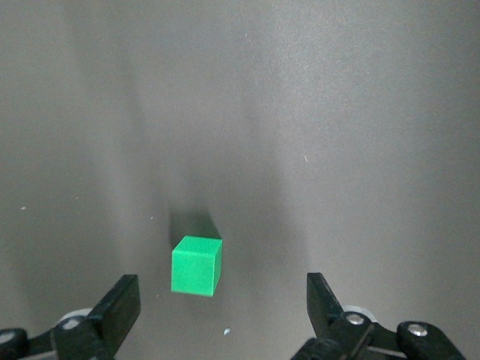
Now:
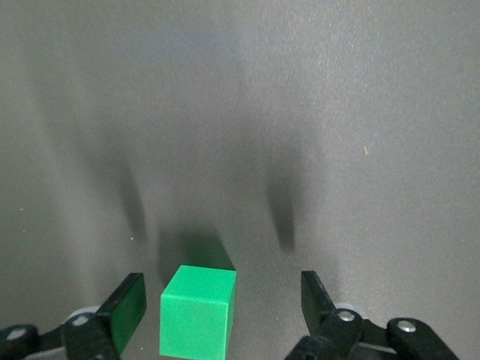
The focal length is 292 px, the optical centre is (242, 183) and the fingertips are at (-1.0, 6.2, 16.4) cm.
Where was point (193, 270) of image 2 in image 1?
[193, 239]
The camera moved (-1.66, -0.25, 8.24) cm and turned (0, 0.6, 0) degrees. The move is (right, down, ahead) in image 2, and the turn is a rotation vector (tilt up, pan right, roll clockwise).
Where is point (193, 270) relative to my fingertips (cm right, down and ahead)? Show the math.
Match in image 1: (193, 239)
Lens distortion: small
Without the rotation = (193, 239) rotated by (0, -0.6, 0) degrees = (190, 239)
Disparity in y = 239 - 270 = -31 px
Pixels from centre = 239 - 183 = 56 px
Depth = (focal length * move down - pixels from centre * move ahead) / disparity = (292 * (-0.25) - 56 * 8.24) / (-31) = (-73 - 461.44) / (-31) = -534.44 / (-31) = 17.2 cm
Right of the camera = (x - centre x) * depth / focal length = (193 - 242) * 17.2 / 292 = -2.9 cm
Down from the camera = (y - centre y) * depth / focal length = (270 - 183) * 17.2 / 292 = 5.1 cm
Offset = (right, down, depth) - fingertips = (-2.9, 5.1, 17.2) - (-1.0, 6.2, 16.4) = (-1.9, -1.1, 0.8) cm
Between the fingers? maybe
